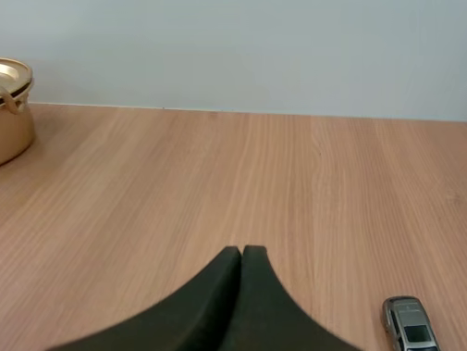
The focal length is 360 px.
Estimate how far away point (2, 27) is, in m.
0.44
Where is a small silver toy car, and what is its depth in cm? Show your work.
Location: (411, 344)
Opposite edges: (395, 347), (434, 335)
Size in pixels = sqrt((434 - 395)^2 + (347 - 335)^2) = 41 px
Real size: about 2.4 cm
Depth = focal length * real size / size in pixels = 360 * 2.4 / 41 = 21.1 cm
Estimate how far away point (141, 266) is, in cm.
27.3
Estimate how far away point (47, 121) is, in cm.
45.2
